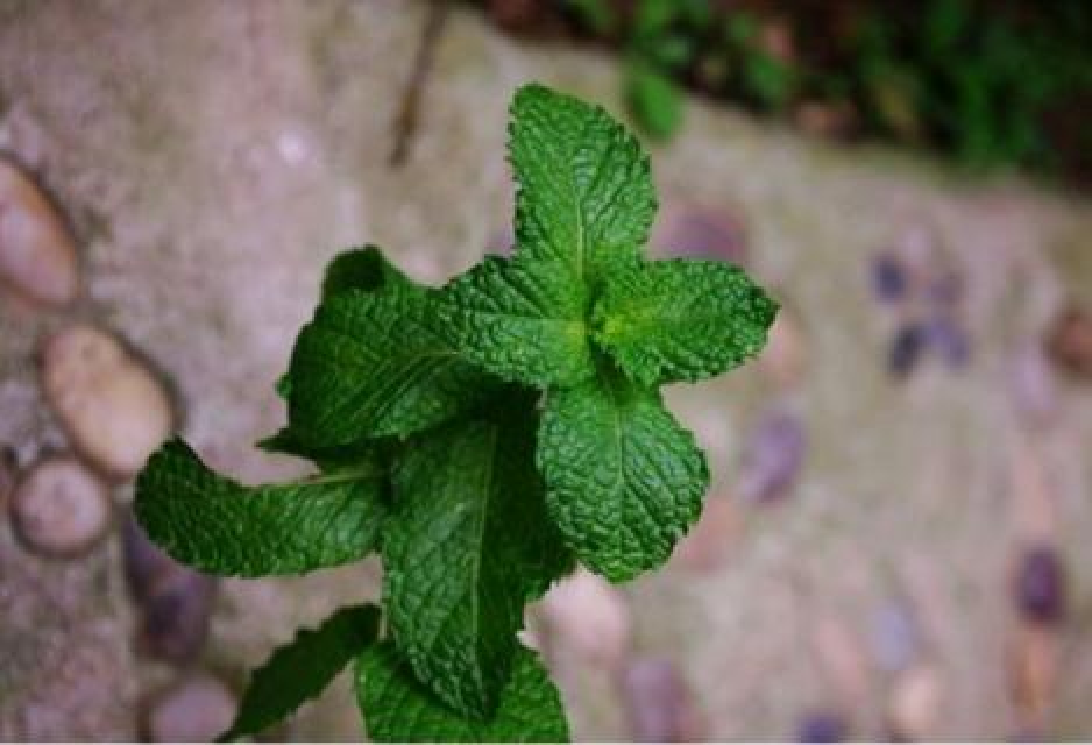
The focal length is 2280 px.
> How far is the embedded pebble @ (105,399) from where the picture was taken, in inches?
Around 22.8 in.
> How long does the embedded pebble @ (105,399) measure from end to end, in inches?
Estimated 1.5 in.
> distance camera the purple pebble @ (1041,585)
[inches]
Estimated at 30.1 in.
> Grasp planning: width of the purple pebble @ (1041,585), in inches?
Somewhere near 0.6 in.
